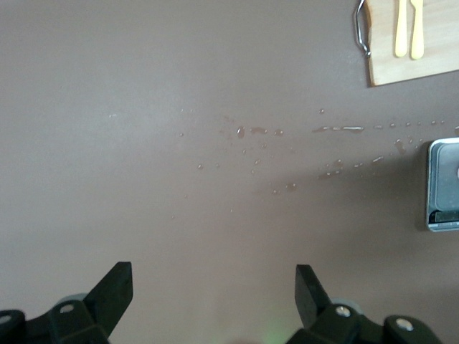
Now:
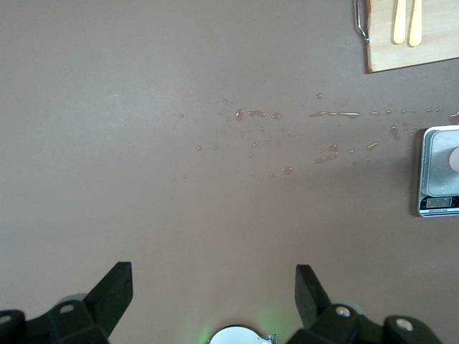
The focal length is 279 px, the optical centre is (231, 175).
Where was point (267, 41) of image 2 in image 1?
[267, 57]
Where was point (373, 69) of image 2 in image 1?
[375, 82]
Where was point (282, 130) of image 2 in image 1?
[284, 146]
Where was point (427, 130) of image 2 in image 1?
[432, 142]
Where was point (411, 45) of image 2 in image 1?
[413, 58]
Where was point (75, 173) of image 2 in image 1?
[74, 195]
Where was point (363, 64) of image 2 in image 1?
[366, 78]
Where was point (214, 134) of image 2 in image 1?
[215, 152]
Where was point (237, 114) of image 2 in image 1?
[238, 131]
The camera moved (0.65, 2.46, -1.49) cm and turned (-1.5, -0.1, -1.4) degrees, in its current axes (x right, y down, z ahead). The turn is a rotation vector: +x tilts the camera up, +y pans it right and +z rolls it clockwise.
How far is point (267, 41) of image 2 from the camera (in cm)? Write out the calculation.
Same point in image 1: (267, 57)
Lens distortion: small
Corrected for the turn = (267, 57) rotated by (1.5, 0.1, 1.4) degrees = (271, 49)
Shift in y = 49 - 41 = 8 px, too small to triangulate
Estimated depth ≈ 57.2 cm
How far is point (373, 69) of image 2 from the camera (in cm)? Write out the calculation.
Same point in image 1: (375, 82)
Lens distortion: small
Corrected for the turn = (375, 82) rotated by (1.5, 0.1, 1.4) degrees = (379, 77)
Shift in y = 77 - 69 = 8 px, too small to triangulate
Estimated depth ≈ 57.2 cm
